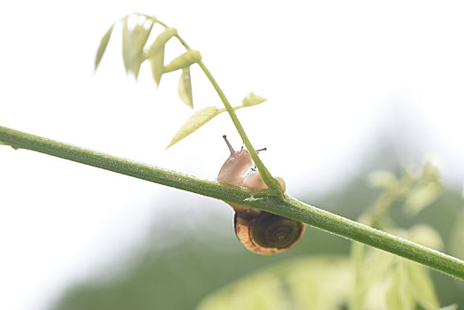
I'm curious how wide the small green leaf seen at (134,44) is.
around 0.5 centimeters
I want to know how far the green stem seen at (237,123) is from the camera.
around 22.0 centimeters
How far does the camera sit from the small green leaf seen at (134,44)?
around 21.3 centimeters
